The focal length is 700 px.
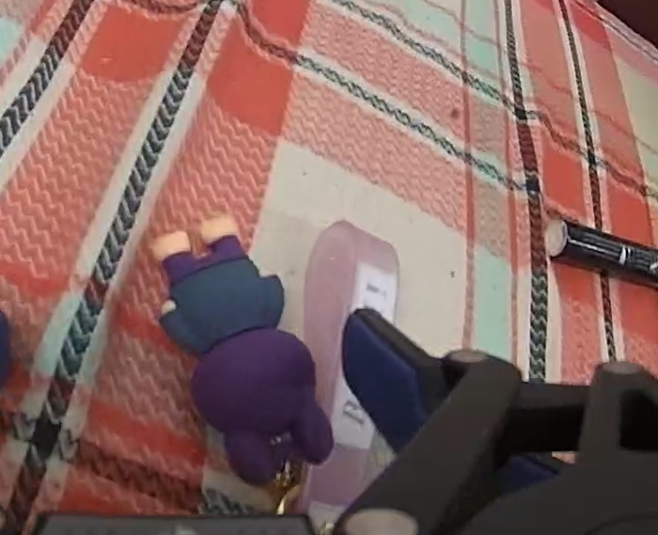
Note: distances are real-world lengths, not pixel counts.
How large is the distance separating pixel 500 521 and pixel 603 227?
25.8cm

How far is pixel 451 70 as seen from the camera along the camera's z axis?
0.970 ft

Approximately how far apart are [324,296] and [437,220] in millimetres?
64

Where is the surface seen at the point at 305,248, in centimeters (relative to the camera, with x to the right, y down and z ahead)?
(-0.7, -0.6, 20.8)

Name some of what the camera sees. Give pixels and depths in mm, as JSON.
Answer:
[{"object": "purple doll keychain", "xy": [243, 346], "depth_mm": 156}, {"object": "black pen", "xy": [628, 257], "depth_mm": 273}]

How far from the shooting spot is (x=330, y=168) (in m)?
0.228

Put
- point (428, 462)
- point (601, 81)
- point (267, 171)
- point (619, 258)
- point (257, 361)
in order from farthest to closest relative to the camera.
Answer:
point (601, 81) > point (619, 258) > point (267, 171) > point (257, 361) > point (428, 462)

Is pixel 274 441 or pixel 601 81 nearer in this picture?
pixel 274 441

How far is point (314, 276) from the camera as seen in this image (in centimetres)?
20.3

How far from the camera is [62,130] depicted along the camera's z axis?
18.9cm

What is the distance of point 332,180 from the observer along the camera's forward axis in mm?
226

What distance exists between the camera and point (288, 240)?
0.206 metres

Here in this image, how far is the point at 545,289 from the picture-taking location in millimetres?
256

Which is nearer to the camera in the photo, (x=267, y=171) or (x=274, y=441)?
(x=274, y=441)

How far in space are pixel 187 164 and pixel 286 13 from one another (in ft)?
0.300

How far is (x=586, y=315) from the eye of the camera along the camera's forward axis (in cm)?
26.3

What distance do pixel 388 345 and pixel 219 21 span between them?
0.142 metres

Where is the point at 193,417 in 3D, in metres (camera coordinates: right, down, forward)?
(-0.032, 0.037, 0.166)
